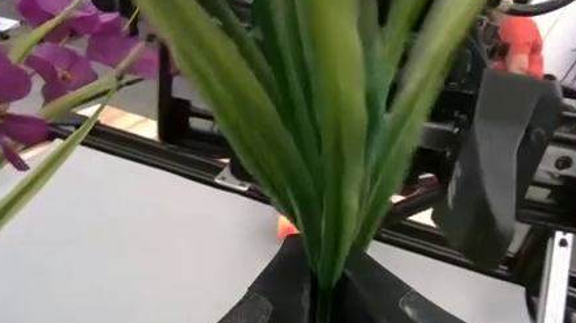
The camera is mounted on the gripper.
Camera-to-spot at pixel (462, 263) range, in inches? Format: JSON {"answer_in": 22.8}
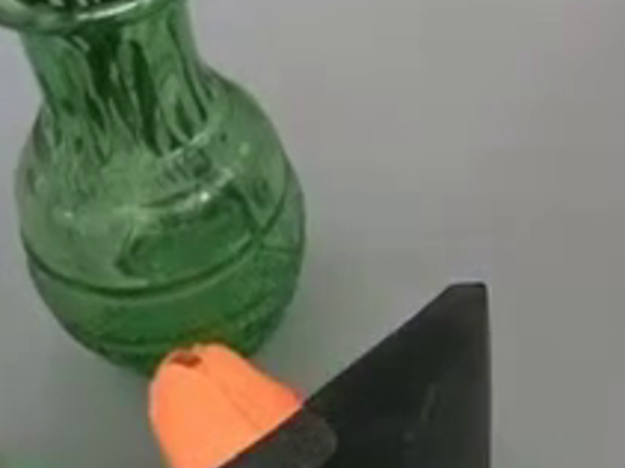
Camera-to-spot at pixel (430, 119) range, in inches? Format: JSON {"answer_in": 14.3}
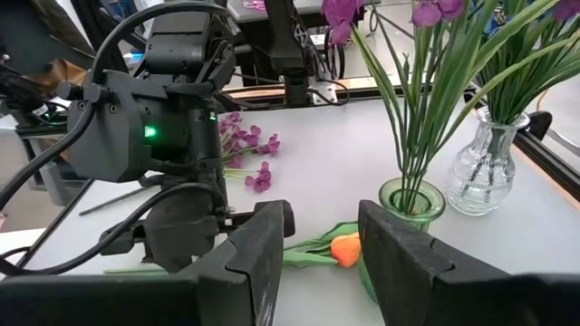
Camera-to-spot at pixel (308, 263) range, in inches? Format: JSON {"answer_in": 13.1}
